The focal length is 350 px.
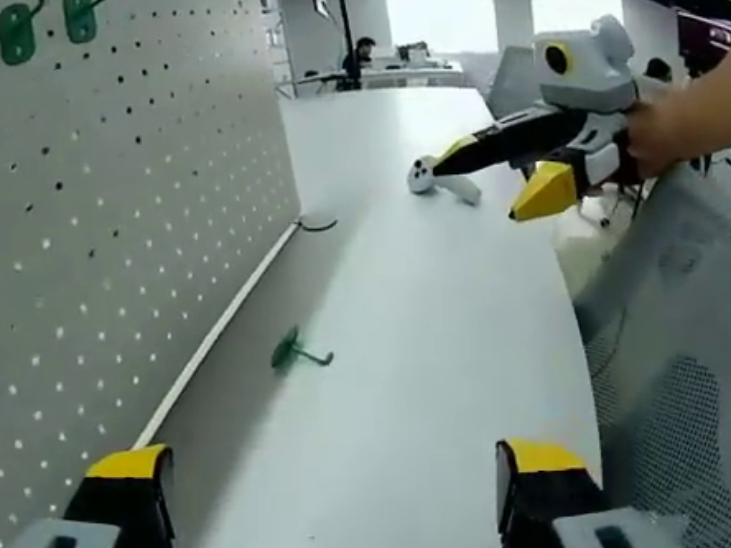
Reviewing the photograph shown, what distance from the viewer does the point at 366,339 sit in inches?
12.21

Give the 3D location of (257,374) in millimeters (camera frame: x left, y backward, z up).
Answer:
(93, -286, -88)

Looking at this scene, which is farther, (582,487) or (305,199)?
(305,199)

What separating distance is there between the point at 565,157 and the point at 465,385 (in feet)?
0.600

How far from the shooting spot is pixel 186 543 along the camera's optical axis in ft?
0.525

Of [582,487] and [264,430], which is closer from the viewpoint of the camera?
[582,487]

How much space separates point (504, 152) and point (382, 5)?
18.536 feet

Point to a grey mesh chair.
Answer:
(723,379)

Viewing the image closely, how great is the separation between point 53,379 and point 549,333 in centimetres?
39.6

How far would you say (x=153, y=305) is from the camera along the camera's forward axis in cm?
24.2

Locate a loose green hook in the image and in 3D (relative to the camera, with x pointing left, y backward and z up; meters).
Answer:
(285, 351), at (0.070, -0.295, -0.068)

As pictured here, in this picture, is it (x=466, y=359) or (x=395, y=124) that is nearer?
(x=466, y=359)

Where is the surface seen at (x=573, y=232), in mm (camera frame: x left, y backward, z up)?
(-1232, -1783, 249)

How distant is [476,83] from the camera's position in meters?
4.828

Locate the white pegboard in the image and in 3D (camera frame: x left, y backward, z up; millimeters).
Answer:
(48, 264), at (189, -145, 8)

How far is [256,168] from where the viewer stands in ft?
1.241

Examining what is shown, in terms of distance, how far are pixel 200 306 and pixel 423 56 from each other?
13.078 feet

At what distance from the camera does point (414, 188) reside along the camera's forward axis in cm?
54.5

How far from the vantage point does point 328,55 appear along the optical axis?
4372mm

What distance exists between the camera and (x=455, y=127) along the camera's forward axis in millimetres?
896
